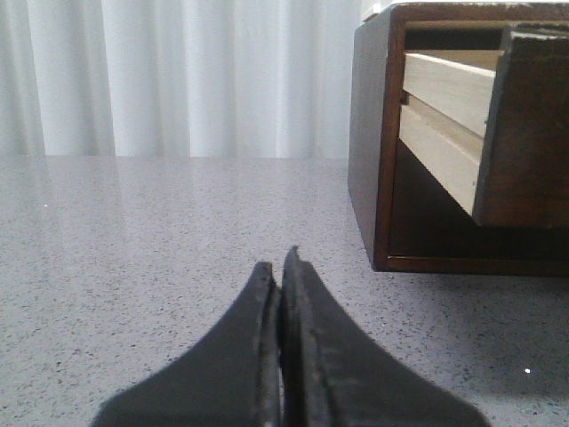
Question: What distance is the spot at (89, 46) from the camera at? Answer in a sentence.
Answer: The spot at (89, 46) sits about 75.3 cm away.

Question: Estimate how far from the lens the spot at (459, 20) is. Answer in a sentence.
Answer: I'd say 30.9 cm.

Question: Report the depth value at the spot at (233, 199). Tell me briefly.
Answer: Around 56.6 cm.

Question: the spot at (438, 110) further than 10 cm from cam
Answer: yes

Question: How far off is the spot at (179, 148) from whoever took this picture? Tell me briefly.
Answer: 80.1 cm or so.

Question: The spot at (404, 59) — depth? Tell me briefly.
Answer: About 32.3 cm from the camera.

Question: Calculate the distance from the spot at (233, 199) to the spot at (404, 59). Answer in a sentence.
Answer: It comes to 30.7 cm.

